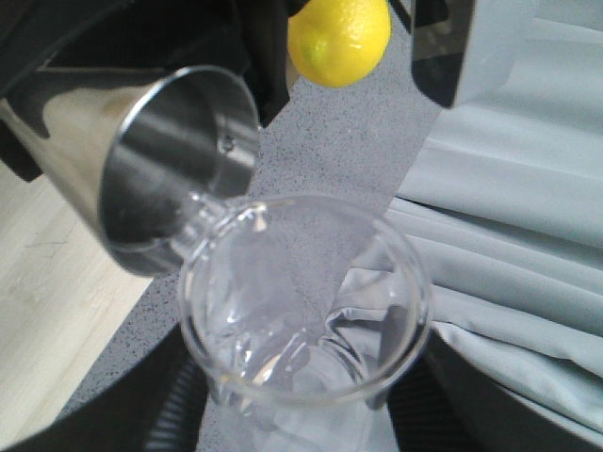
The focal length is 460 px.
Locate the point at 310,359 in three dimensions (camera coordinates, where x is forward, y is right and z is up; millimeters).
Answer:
(133, 2, -41)

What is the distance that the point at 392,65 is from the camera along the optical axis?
1.646 ft

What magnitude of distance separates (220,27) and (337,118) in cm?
32.0

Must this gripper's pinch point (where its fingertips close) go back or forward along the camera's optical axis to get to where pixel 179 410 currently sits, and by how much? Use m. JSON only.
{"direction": "back", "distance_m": 0.032}

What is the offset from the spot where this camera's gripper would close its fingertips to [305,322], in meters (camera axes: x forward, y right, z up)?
(0.017, 0.000, 0.001)

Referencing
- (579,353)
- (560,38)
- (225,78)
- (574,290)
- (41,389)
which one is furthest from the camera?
(560,38)

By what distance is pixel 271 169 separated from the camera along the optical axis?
1.243 feet

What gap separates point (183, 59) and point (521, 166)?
57.9 cm

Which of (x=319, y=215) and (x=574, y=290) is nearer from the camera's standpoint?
(x=319, y=215)

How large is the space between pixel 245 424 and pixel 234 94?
0.257 ft

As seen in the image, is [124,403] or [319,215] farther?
[319,215]

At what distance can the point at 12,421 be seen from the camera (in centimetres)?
23.3

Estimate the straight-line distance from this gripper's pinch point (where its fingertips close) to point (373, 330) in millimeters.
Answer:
21

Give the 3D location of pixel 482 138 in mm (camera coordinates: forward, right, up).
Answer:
(662, 254, 111)

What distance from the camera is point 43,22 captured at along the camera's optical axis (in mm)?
97

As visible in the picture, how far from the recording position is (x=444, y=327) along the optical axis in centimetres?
50.7

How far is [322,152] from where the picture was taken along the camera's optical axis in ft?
1.438

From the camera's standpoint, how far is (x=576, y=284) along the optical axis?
0.501 meters

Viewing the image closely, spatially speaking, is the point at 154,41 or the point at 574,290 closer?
the point at 154,41

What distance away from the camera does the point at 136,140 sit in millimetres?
106

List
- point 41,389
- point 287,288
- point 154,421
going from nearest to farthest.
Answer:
point 154,421, point 287,288, point 41,389

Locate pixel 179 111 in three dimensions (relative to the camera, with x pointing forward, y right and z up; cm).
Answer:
(11.0, -3.0, 2.5)

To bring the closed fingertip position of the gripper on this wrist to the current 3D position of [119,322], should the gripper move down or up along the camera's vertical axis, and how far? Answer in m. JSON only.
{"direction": "down", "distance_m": 0.030}

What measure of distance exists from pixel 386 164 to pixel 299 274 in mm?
470

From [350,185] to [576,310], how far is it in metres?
0.274

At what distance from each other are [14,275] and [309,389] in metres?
0.158

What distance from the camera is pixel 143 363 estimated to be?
86 millimetres
